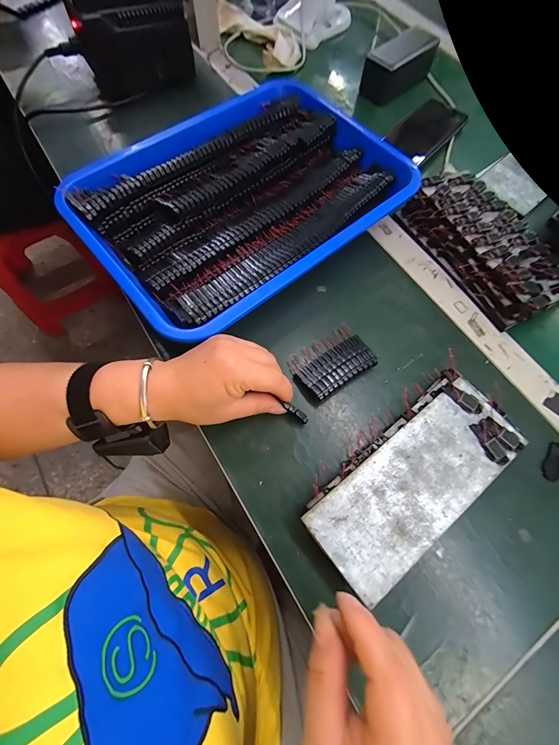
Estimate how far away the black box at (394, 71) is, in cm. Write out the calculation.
Edges: (359, 90), (438, 39)
Actual size ≈ 14.9 cm
Apparent size = √((438 − 359)² + (90 − 39)²) = 94 px
Focal length ≈ 320 px
Distance from the camera = focal length × actual size ÷ apparent size = 320 × 14.9 ÷ 94 = 50.7 cm
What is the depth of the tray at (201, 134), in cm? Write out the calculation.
Edges: (112, 277), (344, 113)
Actual size ≈ 33.7 cm
Apparent size = √((344 − 112)² + (277 − 113)²) = 284 px
Distance from the camera = focal length × actual size ÷ apparent size = 320 × 33.7 ÷ 284 = 38.0 cm
